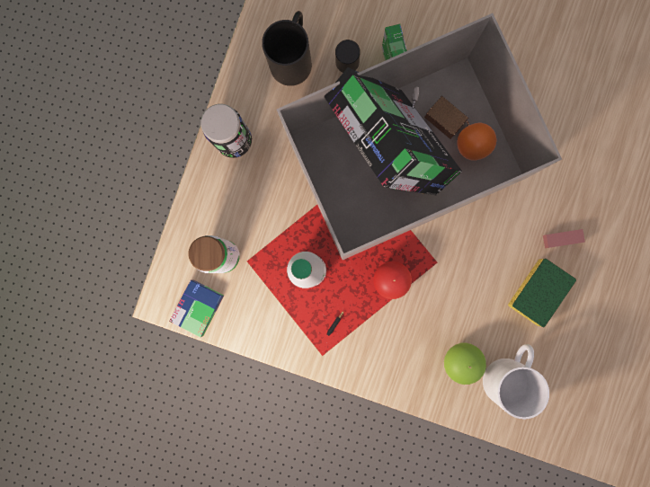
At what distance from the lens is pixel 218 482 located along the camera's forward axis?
1.71 meters

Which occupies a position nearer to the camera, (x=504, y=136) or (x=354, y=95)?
(x=354, y=95)

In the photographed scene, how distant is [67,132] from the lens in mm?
1788

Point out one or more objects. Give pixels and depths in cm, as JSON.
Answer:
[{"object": "bottle", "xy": [306, 270], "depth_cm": 80.1}, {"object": "cylinder", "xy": [347, 55], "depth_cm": 100.5}, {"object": "box", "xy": [391, 135], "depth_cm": 81.2}]

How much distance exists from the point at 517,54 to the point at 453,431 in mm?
1149

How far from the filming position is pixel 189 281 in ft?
3.41

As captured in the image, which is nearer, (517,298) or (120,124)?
(517,298)

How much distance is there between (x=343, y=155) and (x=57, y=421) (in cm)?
134.0

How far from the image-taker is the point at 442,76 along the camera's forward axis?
1042 millimetres

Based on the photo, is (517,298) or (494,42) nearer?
(494,42)

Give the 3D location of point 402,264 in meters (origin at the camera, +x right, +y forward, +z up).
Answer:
(0.140, 0.986, -0.038)

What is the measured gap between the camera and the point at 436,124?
1.02 metres

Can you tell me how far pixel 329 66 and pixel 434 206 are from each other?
1.102ft

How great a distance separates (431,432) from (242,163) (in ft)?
3.61

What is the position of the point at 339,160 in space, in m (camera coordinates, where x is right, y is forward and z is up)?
(0.028, 1.039, 0.158)

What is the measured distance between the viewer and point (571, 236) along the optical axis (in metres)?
1.00

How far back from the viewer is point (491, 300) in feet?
3.34

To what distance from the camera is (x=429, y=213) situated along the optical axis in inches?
40.46
